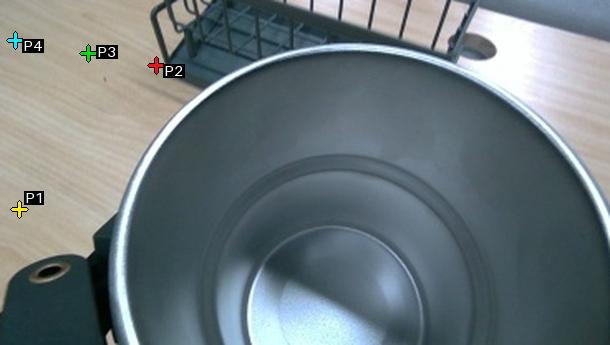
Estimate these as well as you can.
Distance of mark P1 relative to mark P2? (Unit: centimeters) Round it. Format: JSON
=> {"estimate_cm": 17}
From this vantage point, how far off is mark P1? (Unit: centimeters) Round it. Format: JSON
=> {"estimate_cm": 25}
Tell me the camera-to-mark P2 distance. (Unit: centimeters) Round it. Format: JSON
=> {"estimate_cm": 34}
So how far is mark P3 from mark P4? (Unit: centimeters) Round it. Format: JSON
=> {"estimate_cm": 8}
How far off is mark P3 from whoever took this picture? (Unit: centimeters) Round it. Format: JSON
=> {"estimate_cm": 35}
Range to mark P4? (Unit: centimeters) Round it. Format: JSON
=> {"estimate_cm": 36}
